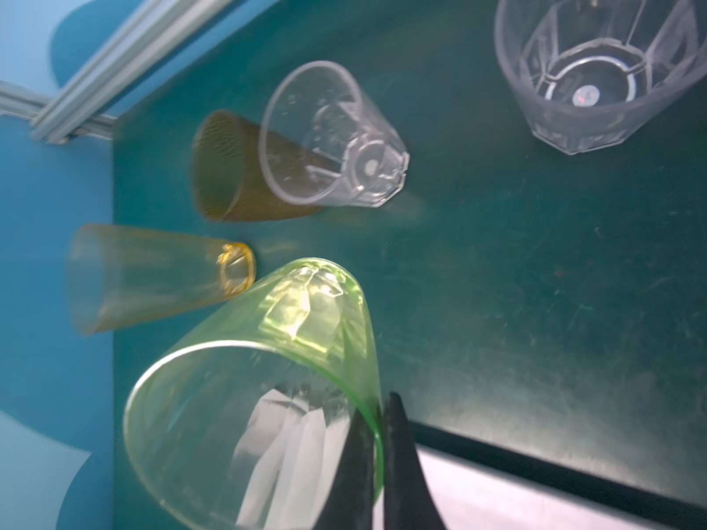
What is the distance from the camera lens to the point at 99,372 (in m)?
0.564

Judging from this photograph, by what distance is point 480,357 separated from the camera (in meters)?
0.216

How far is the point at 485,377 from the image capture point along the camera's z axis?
214 mm

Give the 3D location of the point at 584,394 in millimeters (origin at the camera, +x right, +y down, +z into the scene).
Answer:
(144, 75, 182)

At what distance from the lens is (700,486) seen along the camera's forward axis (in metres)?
0.155

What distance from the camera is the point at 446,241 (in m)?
0.226

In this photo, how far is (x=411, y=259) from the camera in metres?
0.243

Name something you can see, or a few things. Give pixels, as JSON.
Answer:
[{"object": "short green glass", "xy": [241, 413]}]

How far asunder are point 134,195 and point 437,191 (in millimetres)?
535

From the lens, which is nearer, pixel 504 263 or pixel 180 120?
pixel 504 263

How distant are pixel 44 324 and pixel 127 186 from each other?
0.242 m

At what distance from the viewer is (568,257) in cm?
18.2

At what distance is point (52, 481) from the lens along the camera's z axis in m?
0.535

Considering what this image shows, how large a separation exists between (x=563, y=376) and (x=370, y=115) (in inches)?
7.68

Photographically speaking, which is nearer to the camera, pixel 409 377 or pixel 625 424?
pixel 625 424

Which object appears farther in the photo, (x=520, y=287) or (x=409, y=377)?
(x=409, y=377)

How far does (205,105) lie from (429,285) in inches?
15.00

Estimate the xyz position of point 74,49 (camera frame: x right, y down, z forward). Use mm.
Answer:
(-381, -277, 409)
